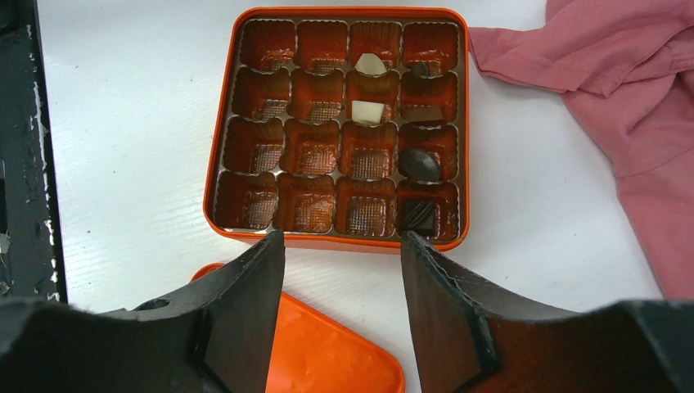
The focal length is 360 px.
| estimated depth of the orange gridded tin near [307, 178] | 0.269 m |
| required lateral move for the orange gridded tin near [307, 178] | left |
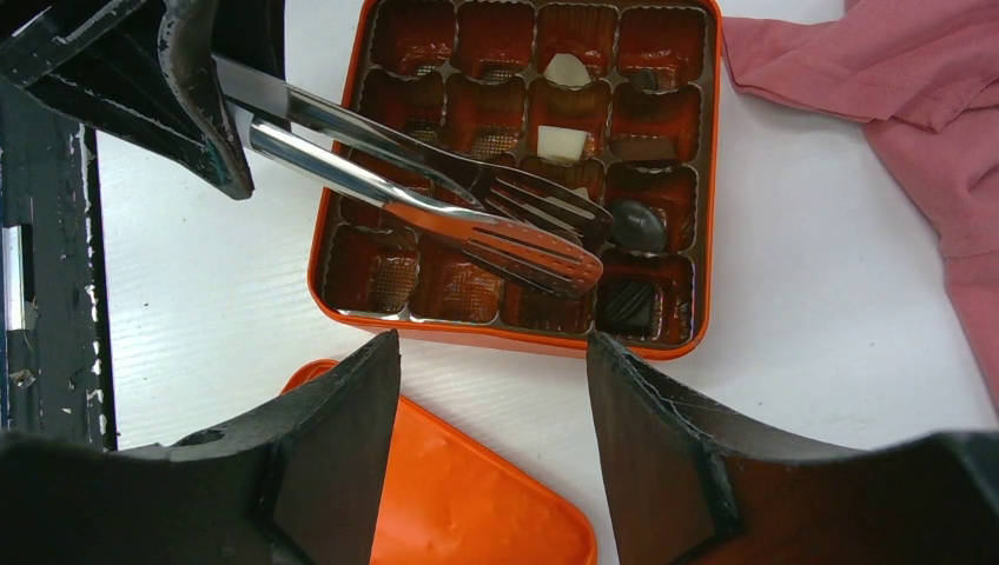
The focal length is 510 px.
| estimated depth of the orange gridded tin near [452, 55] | 0.271 m |
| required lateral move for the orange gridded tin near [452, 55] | left |
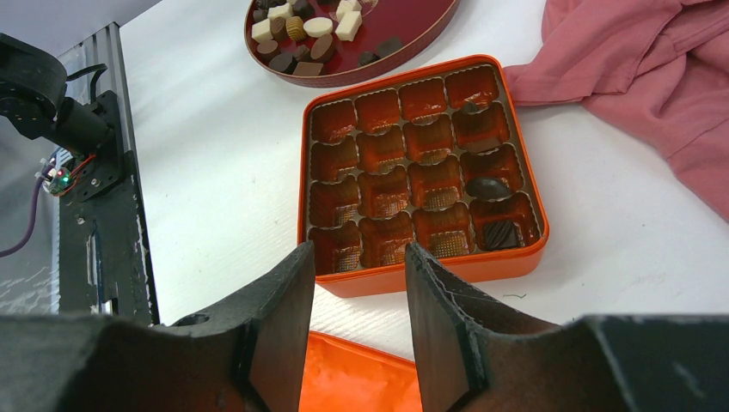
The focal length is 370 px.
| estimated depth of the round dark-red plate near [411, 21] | 0.440 m |
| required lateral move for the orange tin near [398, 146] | right |
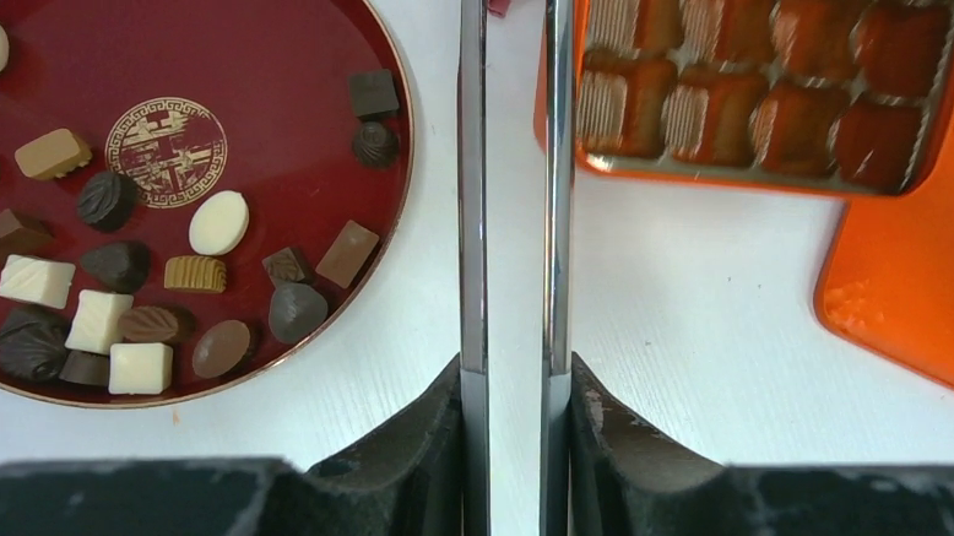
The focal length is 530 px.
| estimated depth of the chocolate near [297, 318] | 0.294 m |
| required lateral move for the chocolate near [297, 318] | left |
